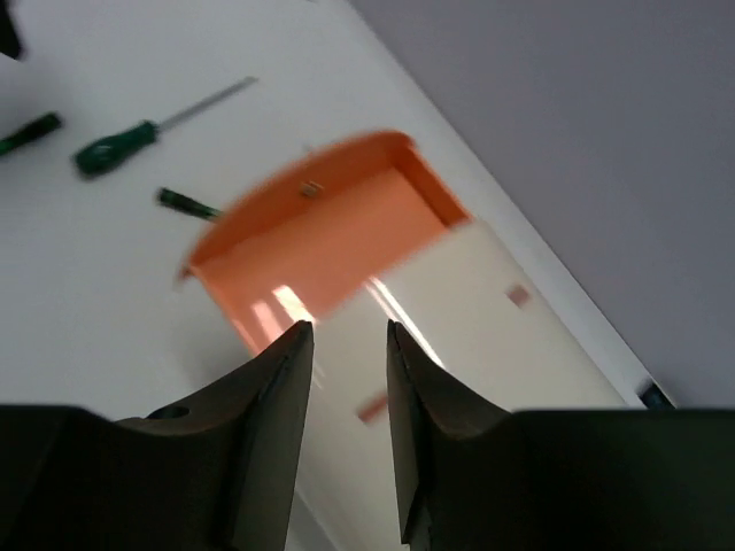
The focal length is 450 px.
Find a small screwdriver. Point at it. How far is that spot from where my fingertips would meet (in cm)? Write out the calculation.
Where the fingertips would meet: at (348, 332), depth ≈ 14.9 cm
Small screwdriver: at (106, 154), depth ≈ 48.8 cm
Forward = object depth - fingertip depth = 48.8 - 14.9 = 33.9 cm
Right of the fingertips ≈ -28.1 cm
Down from the fingertips ≈ -15.7 cm
Straight-line distance = √(forward² + right² + down²) = √(33.9² + (-28.1)² + (-15.7)²) = 46.7 cm
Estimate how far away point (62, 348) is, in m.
0.437
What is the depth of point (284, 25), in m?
0.641
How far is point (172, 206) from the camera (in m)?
0.510
